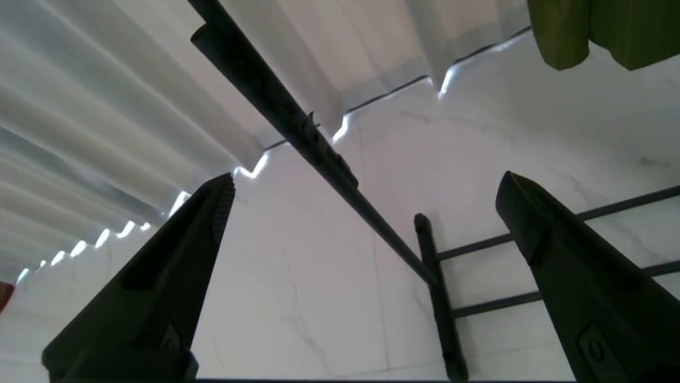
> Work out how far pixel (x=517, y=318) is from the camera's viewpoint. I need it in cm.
72.9 cm.
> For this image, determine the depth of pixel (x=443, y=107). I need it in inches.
44.5 in.
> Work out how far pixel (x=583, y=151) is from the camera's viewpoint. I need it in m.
0.835 m.
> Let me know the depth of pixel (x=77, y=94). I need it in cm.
112.0 cm.
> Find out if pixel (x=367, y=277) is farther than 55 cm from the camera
Yes.
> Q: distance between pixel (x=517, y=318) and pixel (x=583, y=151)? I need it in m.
0.441 m.
